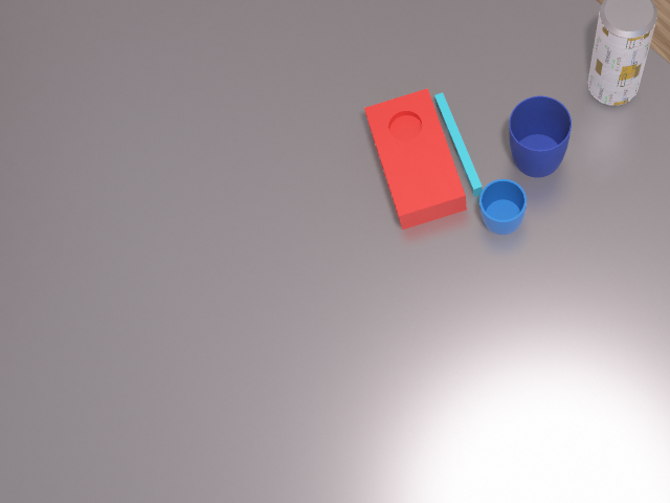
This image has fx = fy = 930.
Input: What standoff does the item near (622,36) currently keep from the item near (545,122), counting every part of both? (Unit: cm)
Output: 6
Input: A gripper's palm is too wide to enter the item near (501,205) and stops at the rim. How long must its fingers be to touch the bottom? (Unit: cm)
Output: 4
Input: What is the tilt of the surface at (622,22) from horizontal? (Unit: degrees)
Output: 0
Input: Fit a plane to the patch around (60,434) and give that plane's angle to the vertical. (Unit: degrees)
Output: 90
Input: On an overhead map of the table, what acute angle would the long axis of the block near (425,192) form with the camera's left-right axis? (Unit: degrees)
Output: 75
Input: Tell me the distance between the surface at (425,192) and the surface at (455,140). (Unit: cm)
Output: 7
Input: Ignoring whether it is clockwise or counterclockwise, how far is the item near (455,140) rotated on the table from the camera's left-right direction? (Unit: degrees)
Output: 72
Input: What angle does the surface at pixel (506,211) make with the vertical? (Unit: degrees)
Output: 90
